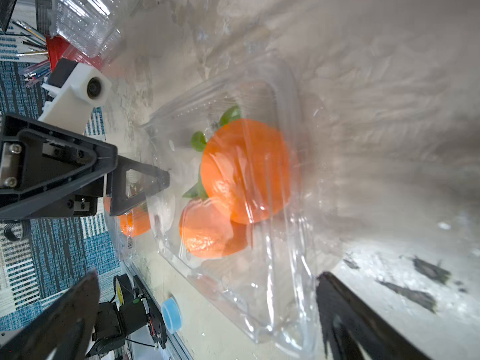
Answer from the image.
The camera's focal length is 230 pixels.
measured depth of the box at (x=282, y=299): 19.3cm
distance from fingertips to the oranges at (x=249, y=167): 8.0cm
TCP centering move for the box at (x=282, y=299): right: 6.3cm; down: 9.9cm
